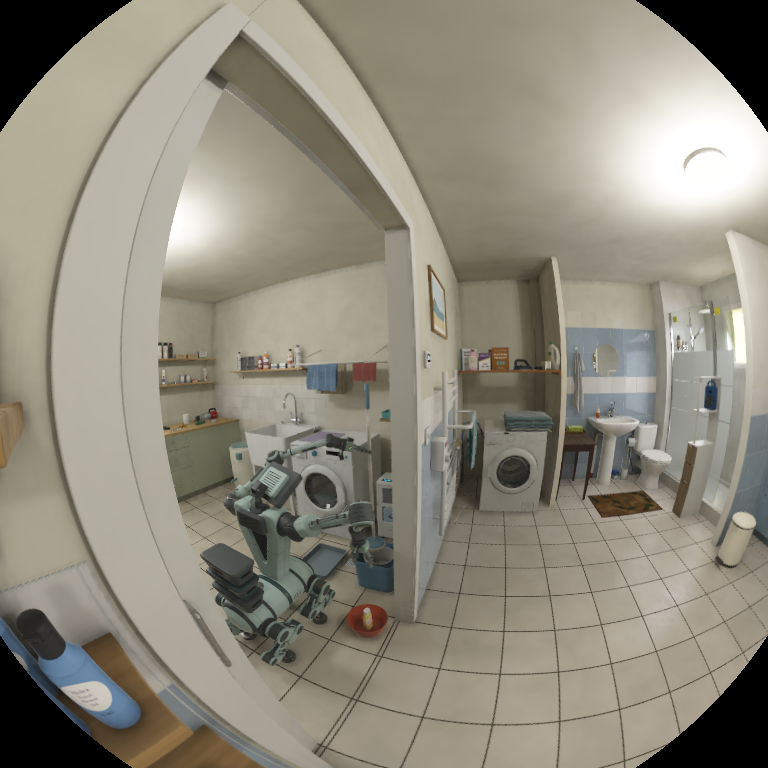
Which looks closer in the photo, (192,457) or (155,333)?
(155,333)

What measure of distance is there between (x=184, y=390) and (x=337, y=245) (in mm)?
2760

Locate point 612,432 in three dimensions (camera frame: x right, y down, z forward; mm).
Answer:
(2526, 536, 2295)

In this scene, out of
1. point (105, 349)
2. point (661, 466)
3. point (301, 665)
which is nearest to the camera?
point (105, 349)

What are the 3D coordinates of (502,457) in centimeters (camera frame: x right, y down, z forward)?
(108.9, 67.5, 232.3)

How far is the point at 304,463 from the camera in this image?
218.8 centimetres

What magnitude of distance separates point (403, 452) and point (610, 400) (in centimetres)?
310.0

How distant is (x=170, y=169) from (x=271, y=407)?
3110mm

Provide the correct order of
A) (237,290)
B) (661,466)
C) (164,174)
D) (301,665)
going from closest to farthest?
(164,174) < (301,665) < (661,466) < (237,290)

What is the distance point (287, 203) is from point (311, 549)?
8.305 ft

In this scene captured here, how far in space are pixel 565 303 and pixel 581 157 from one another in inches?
91.22

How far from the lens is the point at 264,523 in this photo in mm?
1005

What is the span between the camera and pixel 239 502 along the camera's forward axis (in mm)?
1088

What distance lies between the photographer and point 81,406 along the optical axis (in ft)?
0.396

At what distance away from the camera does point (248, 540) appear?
1.081m

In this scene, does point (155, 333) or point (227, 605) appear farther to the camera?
point (227, 605)

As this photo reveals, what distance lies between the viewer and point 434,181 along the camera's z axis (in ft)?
4.085

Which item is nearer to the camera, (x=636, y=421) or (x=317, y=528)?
(x=317, y=528)

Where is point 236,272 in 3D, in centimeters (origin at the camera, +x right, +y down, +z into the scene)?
(-152.4, -115.2, 241.9)

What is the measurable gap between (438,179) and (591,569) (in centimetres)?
273.8

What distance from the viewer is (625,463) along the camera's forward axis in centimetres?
246.2

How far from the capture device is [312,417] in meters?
2.901

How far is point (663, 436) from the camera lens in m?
2.116
